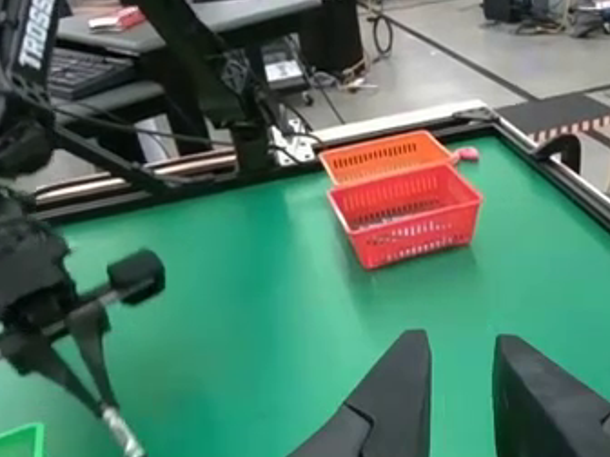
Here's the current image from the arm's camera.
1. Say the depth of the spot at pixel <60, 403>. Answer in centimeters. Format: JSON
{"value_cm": 54.5}
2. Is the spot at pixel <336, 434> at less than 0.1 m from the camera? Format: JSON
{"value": true}
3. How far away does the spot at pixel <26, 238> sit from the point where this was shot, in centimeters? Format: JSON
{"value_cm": 47.5}
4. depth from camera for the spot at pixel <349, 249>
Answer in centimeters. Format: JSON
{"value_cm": 66.9}
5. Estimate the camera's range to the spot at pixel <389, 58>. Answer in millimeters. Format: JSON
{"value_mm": 4059}
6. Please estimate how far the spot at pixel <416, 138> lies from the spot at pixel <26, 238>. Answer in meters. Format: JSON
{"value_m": 0.488}
